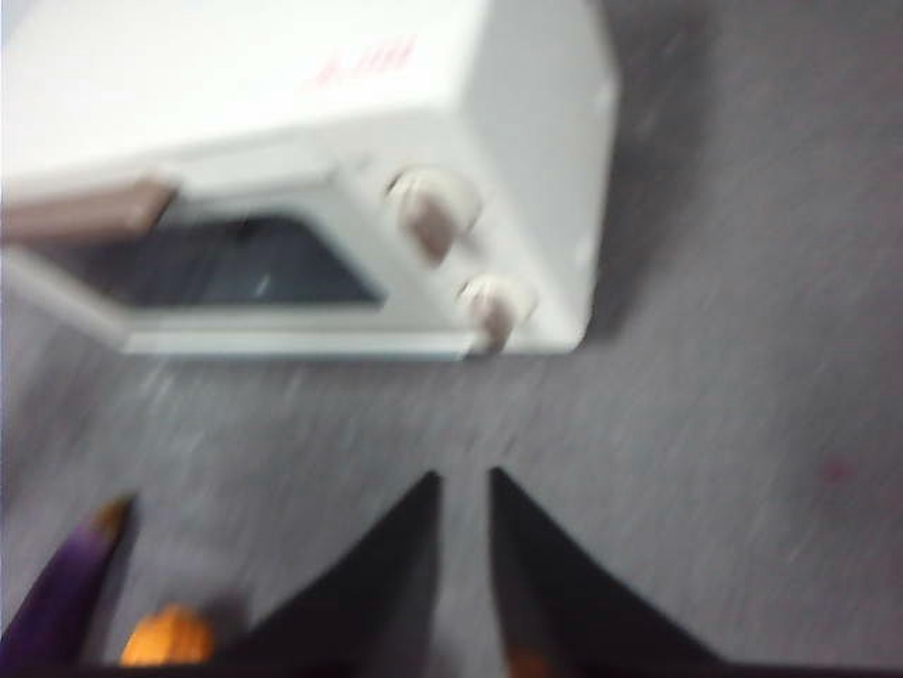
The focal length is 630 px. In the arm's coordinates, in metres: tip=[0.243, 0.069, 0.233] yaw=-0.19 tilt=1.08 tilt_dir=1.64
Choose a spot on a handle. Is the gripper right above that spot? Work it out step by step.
Handle: at (123, 212)
Spot straight below the gripper: (667, 676)
Offset right in the picture ≈ -0.159 m
Offset up in the picture ≈ 0.152 m
Picture right, in the arm's axes = (cos(yaw), sin(yaw)) = (cos(-0.19), sin(-0.19)) = (0.982, -0.189)
Picture up, in the arm's axes = (-sin(yaw), cos(yaw)) = (0.189, 0.982)
Move = offset right × picture right + offset up × picture up = -0.159 × (0.982, -0.189) + 0.152 × (0.189, 0.982) = (-0.127, 0.179) m
Goal = tip + move = (0.243, 0.069) + (-0.127, 0.179) = (0.116, 0.248) m
Length of the move = √((-0.127)² + 0.179²) = 0.219 m
Lined up (within 0.02 m)? 0.219 ≥ 0.02, so no
